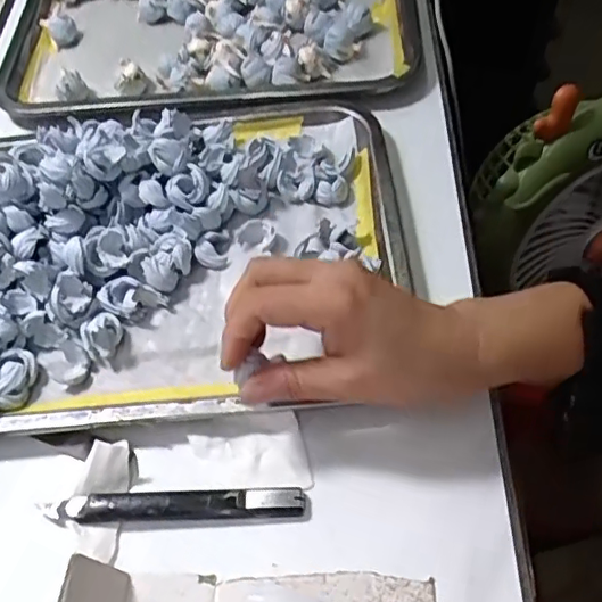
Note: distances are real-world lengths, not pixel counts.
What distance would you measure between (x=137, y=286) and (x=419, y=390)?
0.190 meters

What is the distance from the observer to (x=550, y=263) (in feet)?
1.783

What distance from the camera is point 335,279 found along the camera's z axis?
310 mm

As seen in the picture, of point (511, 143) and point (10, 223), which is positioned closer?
point (10, 223)

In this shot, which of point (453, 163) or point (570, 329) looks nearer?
point (570, 329)

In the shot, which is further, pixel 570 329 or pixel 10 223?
pixel 10 223

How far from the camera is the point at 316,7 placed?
0.518 metres

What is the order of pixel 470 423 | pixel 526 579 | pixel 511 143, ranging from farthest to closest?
pixel 511 143 → pixel 470 423 → pixel 526 579

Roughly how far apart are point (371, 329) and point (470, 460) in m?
0.100

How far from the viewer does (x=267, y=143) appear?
1.545 feet

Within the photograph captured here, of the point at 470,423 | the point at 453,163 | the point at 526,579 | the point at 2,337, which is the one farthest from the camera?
the point at 453,163

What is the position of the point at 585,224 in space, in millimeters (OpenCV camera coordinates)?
(230, -60, 532)

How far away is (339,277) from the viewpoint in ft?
1.021

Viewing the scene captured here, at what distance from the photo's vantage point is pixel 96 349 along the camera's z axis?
39.4 cm

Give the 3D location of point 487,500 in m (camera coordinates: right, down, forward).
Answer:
(0.100, 0.107, 0.340)

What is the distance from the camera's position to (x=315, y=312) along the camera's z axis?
0.305 metres

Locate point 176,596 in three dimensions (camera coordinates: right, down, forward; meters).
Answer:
(-0.061, 0.146, 0.310)

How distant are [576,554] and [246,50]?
430 millimetres

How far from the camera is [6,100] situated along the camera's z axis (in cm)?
51.8

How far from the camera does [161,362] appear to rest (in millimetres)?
393

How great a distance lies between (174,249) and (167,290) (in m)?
0.026

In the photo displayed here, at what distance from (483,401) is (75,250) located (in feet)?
0.853

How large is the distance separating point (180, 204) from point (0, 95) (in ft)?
0.640
